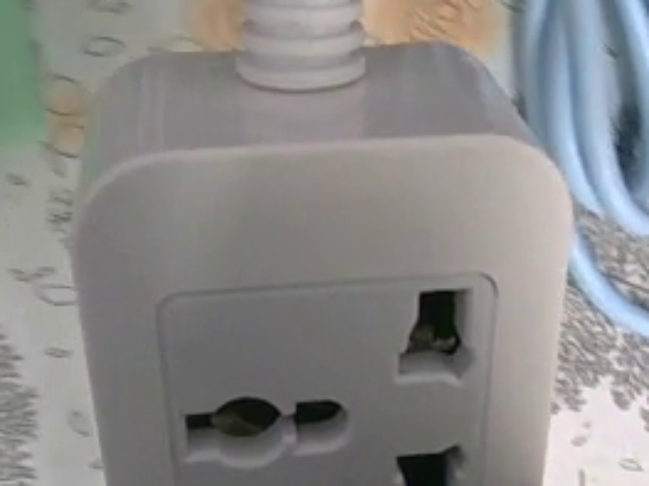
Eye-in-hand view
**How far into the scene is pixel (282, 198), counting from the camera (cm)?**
9.7 centimetres.

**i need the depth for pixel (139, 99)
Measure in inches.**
4.1 inches.

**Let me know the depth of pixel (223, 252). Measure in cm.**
9.8 centimetres.

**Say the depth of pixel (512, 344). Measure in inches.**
4.2 inches.

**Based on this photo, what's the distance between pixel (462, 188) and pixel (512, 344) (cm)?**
1.8 centimetres.

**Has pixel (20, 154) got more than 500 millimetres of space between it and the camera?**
No.

